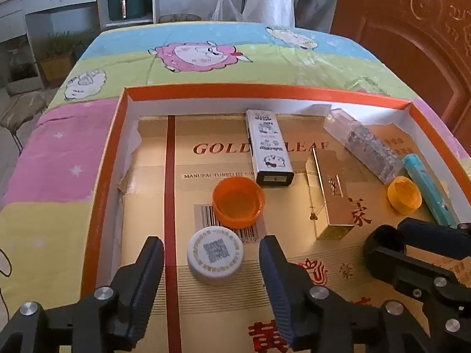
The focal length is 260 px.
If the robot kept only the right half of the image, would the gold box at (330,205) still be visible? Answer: Yes.
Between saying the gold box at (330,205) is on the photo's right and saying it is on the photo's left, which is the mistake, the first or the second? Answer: The second.
